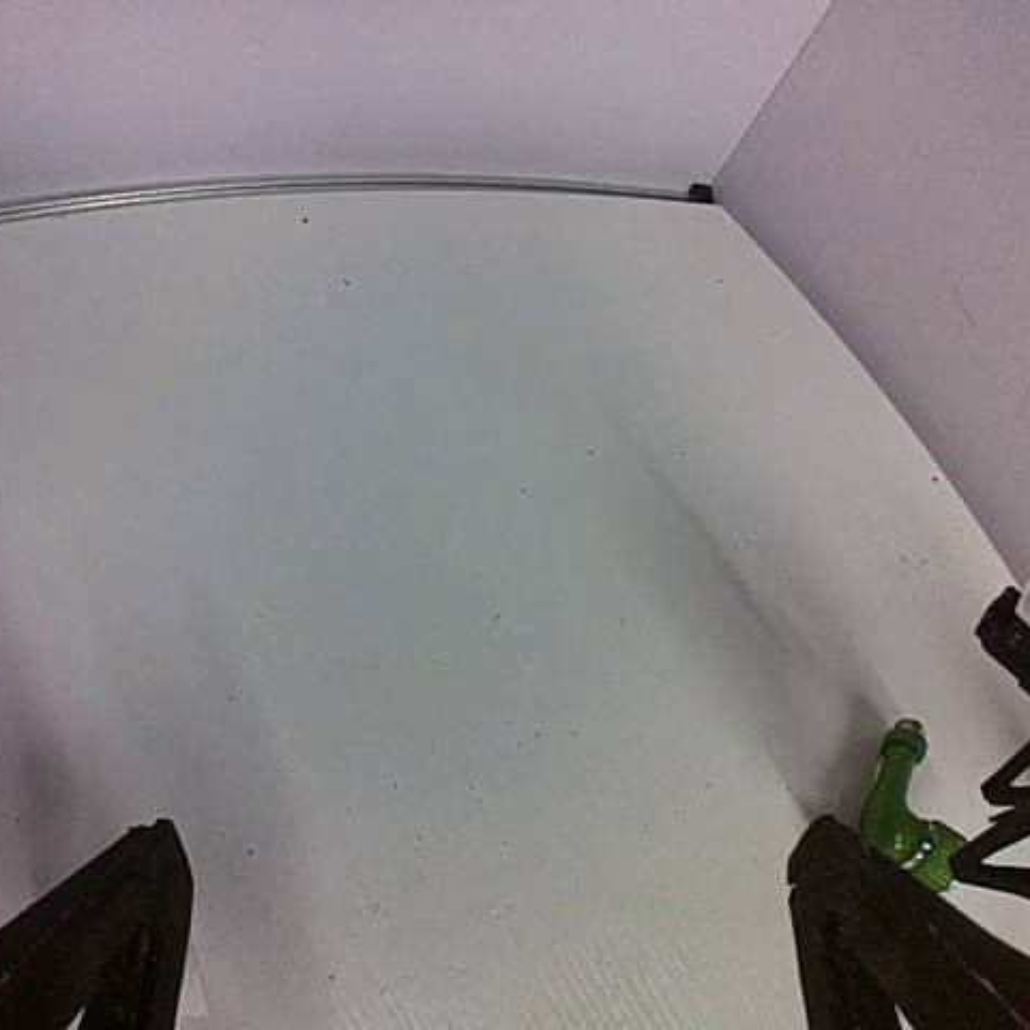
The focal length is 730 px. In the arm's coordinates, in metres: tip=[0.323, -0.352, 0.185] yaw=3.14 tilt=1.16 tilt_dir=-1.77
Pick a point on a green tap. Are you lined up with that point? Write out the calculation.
Green tap: at (925, 846)
Spot straight below the gripper: (301, 935)
Offset right in the image ≈ 0.300 m
Offset up in the image ≈ 0.032 m
Image right, in the arm's axes = (cos(yaw), sin(yaw)) = (cos(3.14), sin(3.14)) = (-1.000, 0.002)
Image up, in the arm's axes = (-sin(yaw), cos(yaw)) = (-0.002, -1.000)
Move = offset right · image right + offset up · image up = 0.300 · (-1.000, 0.002) + 0.032 · (-0.002, -1.000) = (-0.300, -0.031) m
Goal = tip + move = (0.323, -0.352) + (-0.300, -0.031) = (0.023, -0.383) m
Length of the move = √((-0.300)² + (-0.031)²) = 0.302 m
Lined up (within 0.02 m)? 0.302 ≥ 0.02, so no
